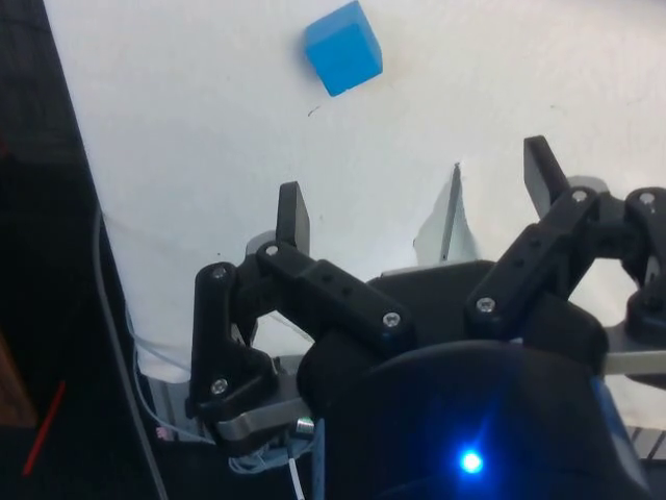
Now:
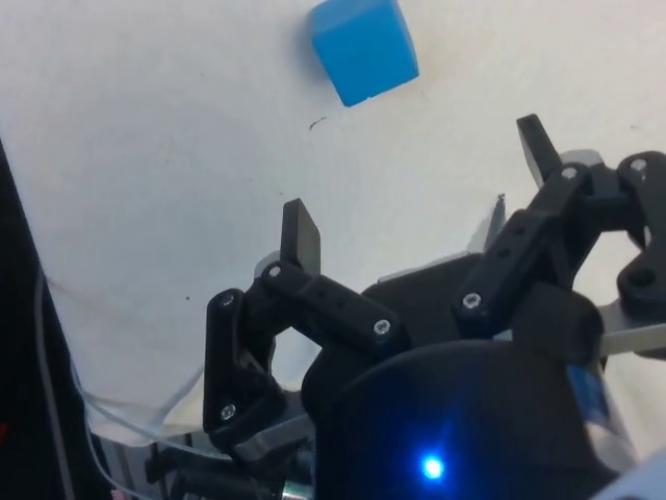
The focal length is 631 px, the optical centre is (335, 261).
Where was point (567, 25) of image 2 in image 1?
[493, 32]
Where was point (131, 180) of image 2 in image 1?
[174, 159]
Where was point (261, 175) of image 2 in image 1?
[272, 152]
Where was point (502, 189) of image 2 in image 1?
[457, 158]
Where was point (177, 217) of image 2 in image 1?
[209, 187]
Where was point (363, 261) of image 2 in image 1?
[354, 220]
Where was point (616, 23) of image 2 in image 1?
[529, 29]
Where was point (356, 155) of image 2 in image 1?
[343, 135]
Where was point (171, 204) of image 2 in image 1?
[204, 177]
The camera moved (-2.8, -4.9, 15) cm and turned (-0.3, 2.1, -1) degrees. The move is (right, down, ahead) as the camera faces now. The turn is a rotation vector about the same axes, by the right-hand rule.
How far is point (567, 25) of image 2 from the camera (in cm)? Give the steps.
In image 1: (493, 32)
Lens distortion: small
With the camera's turn undone = (493, 32) rotated by (0.3, -2.1, 1) degrees = (473, 33)
Parallax in x = 473 - 567 = -94 px
Pixels from centre = 473 - 335 = 138 px
Depth = (focal length × move right - pixels from centre × move ahead) / parallax = (631 × (-2.8) - 138 × 15) / (-94) = (-1766.8 - 2070) / (-94) = -3836.8 / (-94) = 40.8 cm
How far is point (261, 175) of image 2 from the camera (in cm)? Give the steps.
In image 1: (272, 152)
Lens distortion: small
With the camera's turn undone = (272, 152) rotated by (0.3, -2.1, 1) degrees = (250, 147)
Parallax in y = 147 - 175 = -28 px
Pixels from centre = 147 - 261 = -114 px
Depth = (focal length × move down - pixels from centre × move ahead) / parallax = (631 × (-4.9) - (-114) × 15) / (-28) = (-3091.9 - (-1710)) / (-28) = -1381.9 / (-28) = 49.4 cm
